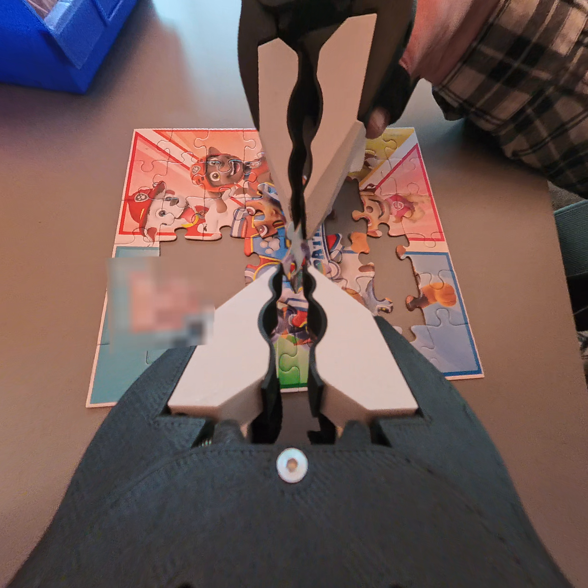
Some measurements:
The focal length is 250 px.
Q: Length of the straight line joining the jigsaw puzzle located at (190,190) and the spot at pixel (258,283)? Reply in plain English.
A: That's roughly 5.6 inches.
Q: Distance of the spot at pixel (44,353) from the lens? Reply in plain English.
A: The spot at pixel (44,353) sits about 6.4 inches away.
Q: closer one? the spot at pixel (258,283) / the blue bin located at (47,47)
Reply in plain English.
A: Going with the spot at pixel (258,283).
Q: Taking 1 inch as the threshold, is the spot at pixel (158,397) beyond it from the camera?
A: Yes.
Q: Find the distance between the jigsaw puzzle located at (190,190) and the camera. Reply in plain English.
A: Roughly 8.2 inches from the viewpoint.
